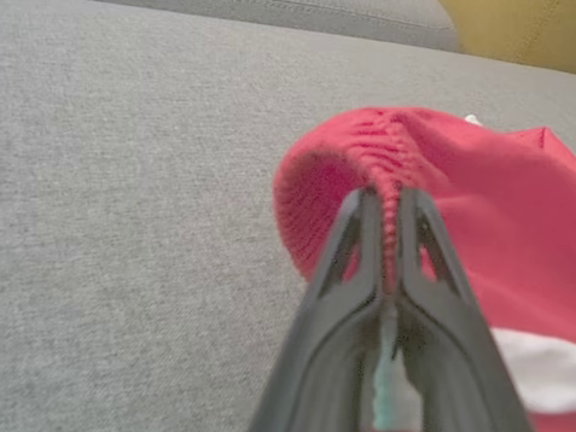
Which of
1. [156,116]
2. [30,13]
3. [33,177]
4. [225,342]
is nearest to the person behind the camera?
[225,342]

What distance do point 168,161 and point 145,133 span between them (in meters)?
0.02

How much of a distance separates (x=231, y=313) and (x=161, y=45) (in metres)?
0.18

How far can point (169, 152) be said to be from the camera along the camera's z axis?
0.24 meters

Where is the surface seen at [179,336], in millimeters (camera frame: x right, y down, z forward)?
(-31, 35, 183)

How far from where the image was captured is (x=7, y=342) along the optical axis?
16.9 centimetres

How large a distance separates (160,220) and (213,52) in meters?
0.15

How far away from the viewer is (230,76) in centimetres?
31.2

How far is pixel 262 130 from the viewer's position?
0.27 meters

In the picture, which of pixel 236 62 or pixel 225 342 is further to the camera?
pixel 236 62

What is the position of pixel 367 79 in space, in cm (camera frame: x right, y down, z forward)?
(5.0, -8.6, 36.1)

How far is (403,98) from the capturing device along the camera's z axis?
35.1 cm

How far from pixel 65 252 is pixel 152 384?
0.05m

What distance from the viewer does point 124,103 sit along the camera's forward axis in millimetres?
263

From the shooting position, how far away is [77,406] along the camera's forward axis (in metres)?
0.16

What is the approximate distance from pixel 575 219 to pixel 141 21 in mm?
277

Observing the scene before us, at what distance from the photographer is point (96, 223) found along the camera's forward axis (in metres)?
0.21

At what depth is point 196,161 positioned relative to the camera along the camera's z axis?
0.802ft

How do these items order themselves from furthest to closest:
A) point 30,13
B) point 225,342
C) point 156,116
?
1. point 30,13
2. point 156,116
3. point 225,342

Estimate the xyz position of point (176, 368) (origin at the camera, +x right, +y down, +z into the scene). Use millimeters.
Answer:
(-30, 42, 176)

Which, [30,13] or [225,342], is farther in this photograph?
[30,13]

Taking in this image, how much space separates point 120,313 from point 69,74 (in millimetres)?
135
